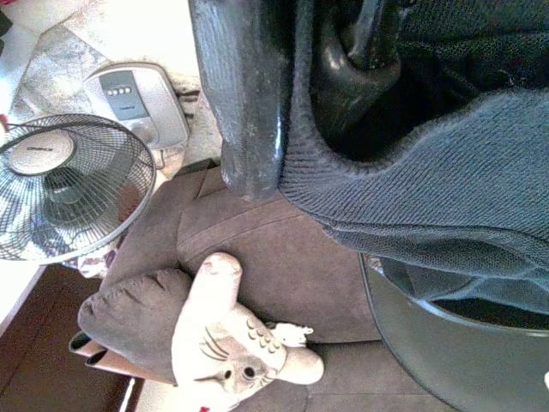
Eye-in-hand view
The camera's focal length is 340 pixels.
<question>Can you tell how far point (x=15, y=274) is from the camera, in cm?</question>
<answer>108.9 cm.</answer>
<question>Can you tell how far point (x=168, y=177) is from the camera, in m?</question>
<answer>0.992 m.</answer>
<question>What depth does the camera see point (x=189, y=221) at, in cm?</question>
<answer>76.8 cm.</answer>
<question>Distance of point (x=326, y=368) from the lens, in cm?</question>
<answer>86.8 cm.</answer>
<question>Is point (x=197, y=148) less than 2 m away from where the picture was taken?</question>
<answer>Yes.</answer>
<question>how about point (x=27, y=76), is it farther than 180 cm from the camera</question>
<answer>No.</answer>
